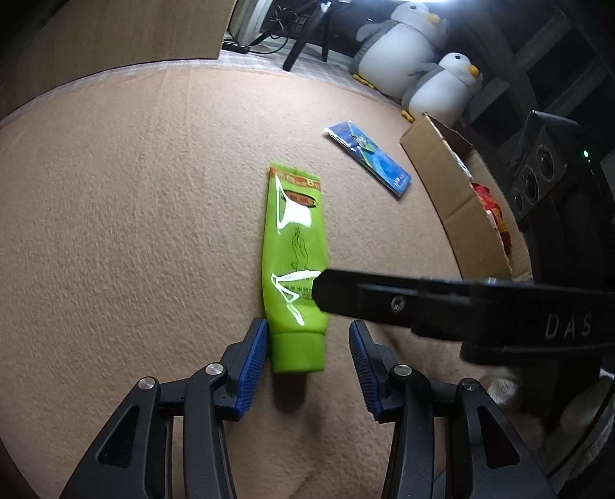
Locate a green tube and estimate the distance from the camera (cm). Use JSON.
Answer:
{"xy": [294, 261], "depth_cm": 14.4}

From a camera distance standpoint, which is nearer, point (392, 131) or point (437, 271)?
point (437, 271)

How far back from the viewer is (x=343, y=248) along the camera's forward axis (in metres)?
0.188

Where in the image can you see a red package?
(490, 207)

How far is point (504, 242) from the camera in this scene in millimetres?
292

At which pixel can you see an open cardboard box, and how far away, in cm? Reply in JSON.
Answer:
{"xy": [454, 200], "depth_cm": 25.1}

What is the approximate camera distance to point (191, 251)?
0.138 metres

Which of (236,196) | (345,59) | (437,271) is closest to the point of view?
(236,196)

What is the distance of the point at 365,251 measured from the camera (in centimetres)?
19.6

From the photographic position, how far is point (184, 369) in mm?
108

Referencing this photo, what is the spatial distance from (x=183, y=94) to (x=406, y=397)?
0.320 metres

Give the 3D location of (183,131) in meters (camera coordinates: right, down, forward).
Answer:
(-0.115, -0.118, 0.172)

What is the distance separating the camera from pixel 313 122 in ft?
0.830

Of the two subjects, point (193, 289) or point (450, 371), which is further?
point (450, 371)

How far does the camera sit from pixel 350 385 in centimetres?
14.3

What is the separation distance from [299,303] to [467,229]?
233mm

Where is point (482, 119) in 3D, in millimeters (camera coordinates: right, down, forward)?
(883, -711, 790)

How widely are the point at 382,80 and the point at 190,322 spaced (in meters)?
0.584

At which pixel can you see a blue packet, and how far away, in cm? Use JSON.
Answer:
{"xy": [369, 161], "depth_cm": 24.9}

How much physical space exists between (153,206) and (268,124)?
0.149 m

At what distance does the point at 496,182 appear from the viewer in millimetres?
322
